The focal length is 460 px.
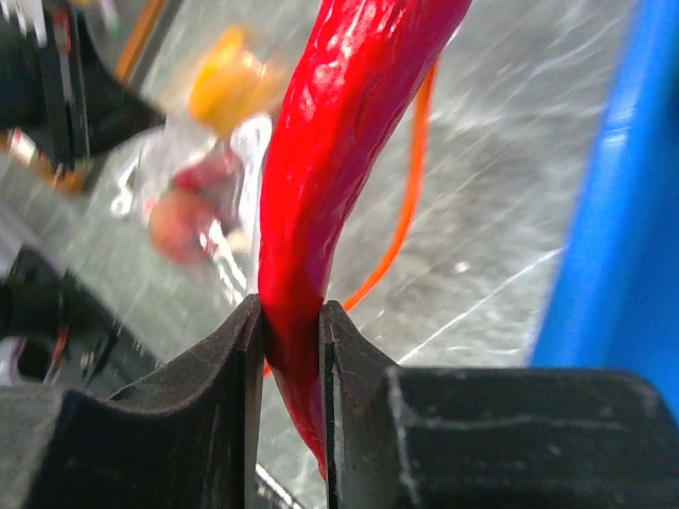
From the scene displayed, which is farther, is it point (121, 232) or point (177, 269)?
point (121, 232)

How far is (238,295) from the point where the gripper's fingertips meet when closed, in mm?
277

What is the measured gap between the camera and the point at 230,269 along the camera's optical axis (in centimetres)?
42.1

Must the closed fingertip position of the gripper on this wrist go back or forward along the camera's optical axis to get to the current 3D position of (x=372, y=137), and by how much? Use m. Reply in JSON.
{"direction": "back", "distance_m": 0.046}

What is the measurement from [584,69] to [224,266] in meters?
0.326

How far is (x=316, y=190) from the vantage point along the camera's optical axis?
0.105 metres

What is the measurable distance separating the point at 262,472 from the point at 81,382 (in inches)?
9.14

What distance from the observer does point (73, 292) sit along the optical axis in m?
0.497

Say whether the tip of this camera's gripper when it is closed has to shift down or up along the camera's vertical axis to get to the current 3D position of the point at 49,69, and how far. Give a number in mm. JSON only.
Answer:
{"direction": "up", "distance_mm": 124}

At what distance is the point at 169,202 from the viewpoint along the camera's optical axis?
0.412 m

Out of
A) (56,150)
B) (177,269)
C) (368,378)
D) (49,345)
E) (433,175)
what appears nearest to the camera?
(368,378)

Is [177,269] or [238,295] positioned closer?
[238,295]

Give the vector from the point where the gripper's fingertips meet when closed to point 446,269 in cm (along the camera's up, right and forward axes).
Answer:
(0.7, 9.3, 19.6)

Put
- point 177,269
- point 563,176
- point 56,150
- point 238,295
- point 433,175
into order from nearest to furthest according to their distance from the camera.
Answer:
point 56,150 < point 563,176 < point 433,175 < point 238,295 < point 177,269

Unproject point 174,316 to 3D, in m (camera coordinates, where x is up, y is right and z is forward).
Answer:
(-0.061, -0.161, 0.440)

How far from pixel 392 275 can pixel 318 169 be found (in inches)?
10.43

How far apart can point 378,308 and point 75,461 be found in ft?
1.074

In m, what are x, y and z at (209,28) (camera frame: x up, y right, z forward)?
(0.241, -0.139, 0.479)

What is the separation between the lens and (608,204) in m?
0.171

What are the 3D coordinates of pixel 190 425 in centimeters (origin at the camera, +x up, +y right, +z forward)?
(-2.4, -2.1, 6.2)

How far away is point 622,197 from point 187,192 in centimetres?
34.3

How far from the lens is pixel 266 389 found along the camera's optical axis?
1.277 ft

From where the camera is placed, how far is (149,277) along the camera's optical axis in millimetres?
461

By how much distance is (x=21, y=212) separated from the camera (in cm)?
56.6

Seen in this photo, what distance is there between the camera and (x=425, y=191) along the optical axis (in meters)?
0.360

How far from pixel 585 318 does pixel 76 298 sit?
49.9 centimetres

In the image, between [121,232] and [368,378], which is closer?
[368,378]
